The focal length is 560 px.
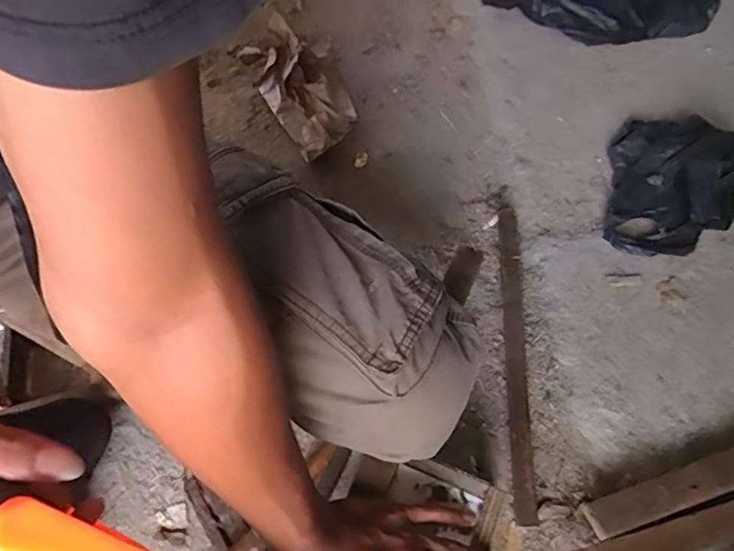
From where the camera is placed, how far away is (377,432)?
0.384 m

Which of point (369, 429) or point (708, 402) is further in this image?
point (708, 402)

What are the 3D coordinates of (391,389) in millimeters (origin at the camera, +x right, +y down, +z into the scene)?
(17, 76, 369)

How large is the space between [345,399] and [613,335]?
1.186 ft

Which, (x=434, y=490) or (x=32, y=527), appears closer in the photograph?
(x=32, y=527)

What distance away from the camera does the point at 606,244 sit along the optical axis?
0.652 m

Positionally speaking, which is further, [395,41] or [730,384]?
[395,41]

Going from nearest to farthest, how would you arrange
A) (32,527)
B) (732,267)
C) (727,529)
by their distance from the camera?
(32,527) < (727,529) < (732,267)

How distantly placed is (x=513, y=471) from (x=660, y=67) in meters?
0.637

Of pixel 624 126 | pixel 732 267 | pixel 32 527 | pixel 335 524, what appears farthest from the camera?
pixel 624 126

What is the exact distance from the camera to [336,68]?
34.78 inches

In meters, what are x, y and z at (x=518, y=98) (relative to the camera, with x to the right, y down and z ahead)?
(0.217, -0.250, 0.797)

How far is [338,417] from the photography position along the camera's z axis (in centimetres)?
39.0

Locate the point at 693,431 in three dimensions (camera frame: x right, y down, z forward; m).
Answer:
(0.329, 0.157, 0.535)

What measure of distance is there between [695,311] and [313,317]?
18.23 inches

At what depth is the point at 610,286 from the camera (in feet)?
2.045

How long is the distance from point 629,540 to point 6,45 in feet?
1.809

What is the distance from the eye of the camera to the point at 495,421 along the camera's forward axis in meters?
0.600

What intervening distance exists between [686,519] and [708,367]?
0.168 metres

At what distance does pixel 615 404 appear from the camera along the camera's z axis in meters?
0.558

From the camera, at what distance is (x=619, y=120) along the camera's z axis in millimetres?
741

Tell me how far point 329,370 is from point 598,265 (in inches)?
16.06

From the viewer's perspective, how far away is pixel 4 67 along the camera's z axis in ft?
0.556
